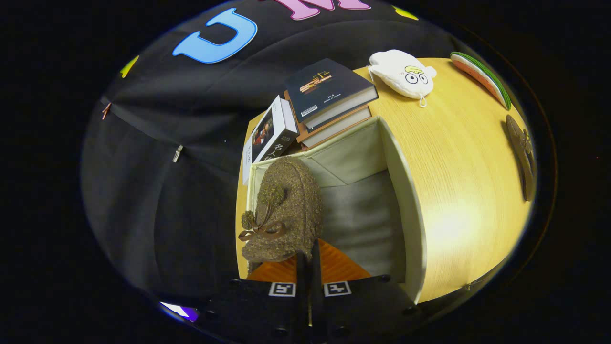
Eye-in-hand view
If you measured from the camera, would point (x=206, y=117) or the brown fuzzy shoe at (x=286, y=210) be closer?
The brown fuzzy shoe at (x=286, y=210).
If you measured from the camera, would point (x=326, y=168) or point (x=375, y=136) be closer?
Point (x=375, y=136).
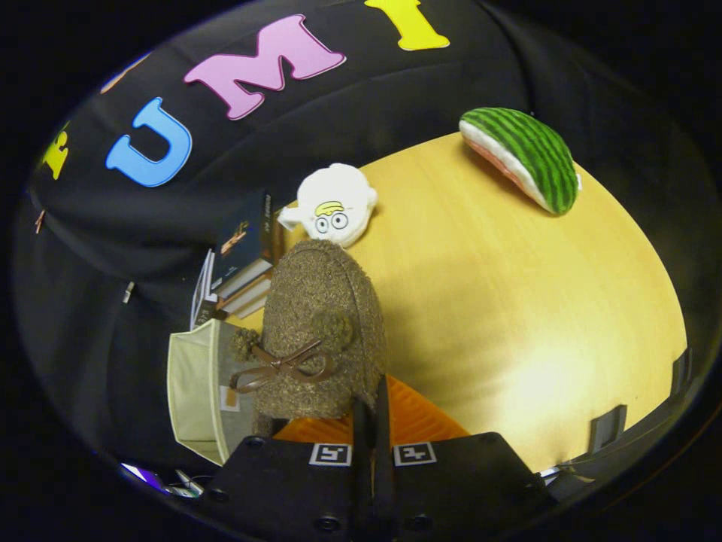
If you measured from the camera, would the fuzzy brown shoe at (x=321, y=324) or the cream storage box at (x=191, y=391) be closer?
The fuzzy brown shoe.
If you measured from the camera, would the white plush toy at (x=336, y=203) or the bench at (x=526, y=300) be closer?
The bench.
